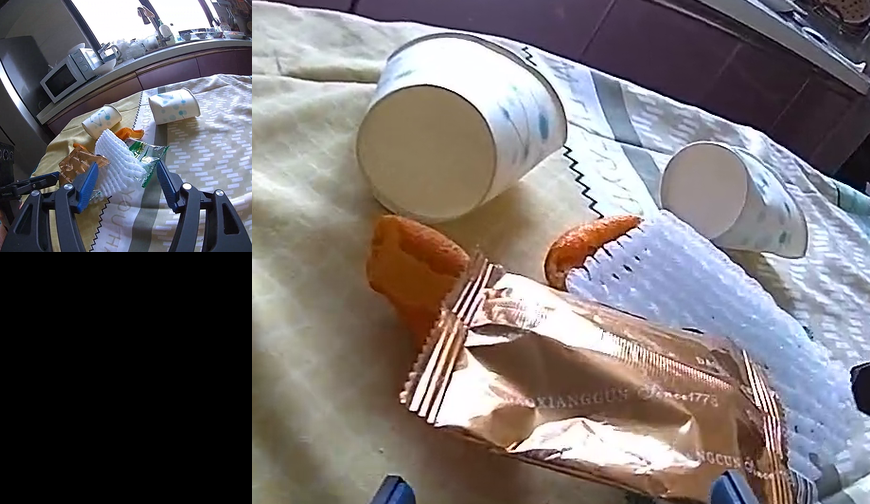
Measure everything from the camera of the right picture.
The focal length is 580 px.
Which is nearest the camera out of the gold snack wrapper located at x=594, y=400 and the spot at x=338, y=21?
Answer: the gold snack wrapper located at x=594, y=400
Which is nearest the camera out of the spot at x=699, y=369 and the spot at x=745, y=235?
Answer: the spot at x=699, y=369
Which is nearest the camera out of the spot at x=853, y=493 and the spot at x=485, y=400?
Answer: the spot at x=485, y=400
